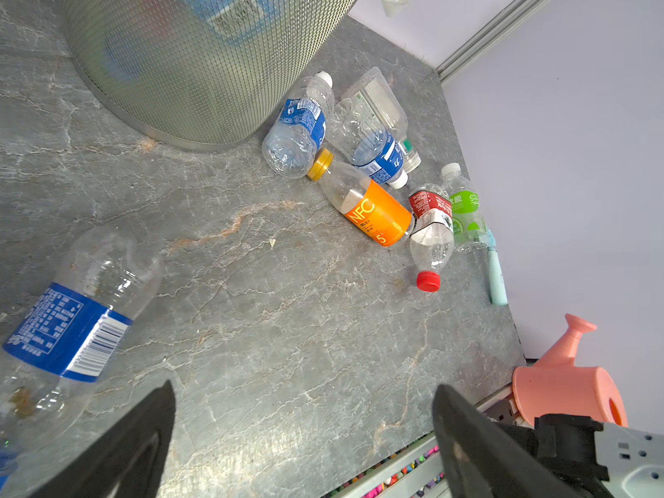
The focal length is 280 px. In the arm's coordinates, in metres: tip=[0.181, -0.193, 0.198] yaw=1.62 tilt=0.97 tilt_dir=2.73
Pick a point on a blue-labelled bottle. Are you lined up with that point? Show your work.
Blue-labelled bottle: pixel (32, 396)
Going straight down, the gripper lands at: (174, 380)
Error right in the image: about -0.086 m
Error up in the image: about -0.004 m
Image right, in the arm's axes = (cos(yaw), sin(yaw)) = (cos(1.62), sin(1.62)) = (-0.049, 0.999)
Image up, in the arm's axes = (-sin(yaw), cos(yaw)) = (-0.999, -0.049)
Move = error right * image right + error up * image up = -0.086 * (-0.049, 0.999) + (-0.004) * (-0.999, -0.049) = (0.008, -0.086) m
Target = tip + move = (0.181, -0.193) + (0.008, -0.086) = (0.189, -0.279) m
Distance to move = sqrt(0.008^2 + (-0.086)^2) = 0.086 m
Lined up (within 0.02 m)? 0.086 >= 0.02, so no
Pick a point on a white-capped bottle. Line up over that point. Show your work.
White-capped bottle: pixel (292, 142)
Going straight down, the gripper lands at: (174, 380)
Error right in the image: about 0.080 m
Error up in the image: about 0.226 m
Image right, in the arm's axes = (cos(yaw), sin(yaw)) = (cos(1.62), sin(1.62)) = (-0.049, 0.999)
Image up, in the arm's axes = (-sin(yaw), cos(yaw)) = (-0.999, -0.049)
Move = error right * image right + error up * image up = 0.080 * (-0.049, 0.999) + 0.226 * (-0.999, -0.049) = (-0.230, 0.069) m
Target = tip + move = (0.181, -0.193) + (-0.230, 0.069) = (-0.049, -0.124) m
Distance to move = sqrt((-0.230)^2 + 0.069^2) = 0.240 m
Lined up already (within 0.02 m)? 0.240 >= 0.02, so no
